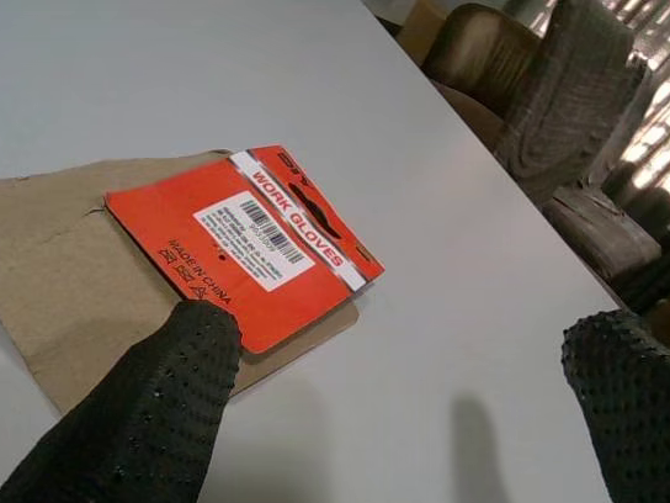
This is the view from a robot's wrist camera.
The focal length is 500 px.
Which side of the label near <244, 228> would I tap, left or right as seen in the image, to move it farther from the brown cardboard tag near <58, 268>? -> left
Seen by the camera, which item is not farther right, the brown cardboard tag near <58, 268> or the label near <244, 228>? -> the brown cardboard tag
